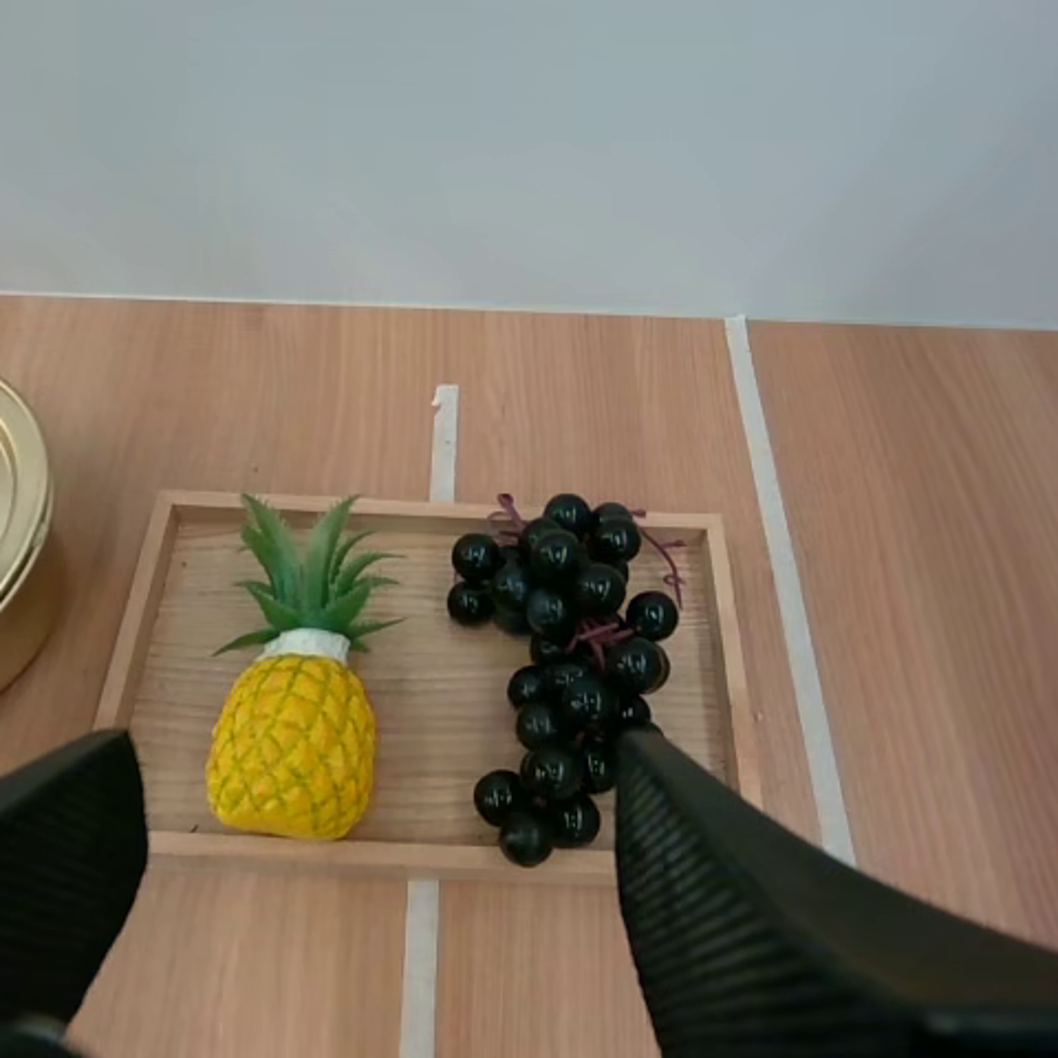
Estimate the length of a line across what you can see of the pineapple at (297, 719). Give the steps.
True span ≈ 12.3 cm
Edge pixels: (282, 833), (325, 514)
Span in pixels = √((325 - 282)² + (833 - 514)²) = 322 px
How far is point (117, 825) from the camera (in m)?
0.11
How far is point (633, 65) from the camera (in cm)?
36.6
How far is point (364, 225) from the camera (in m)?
0.44
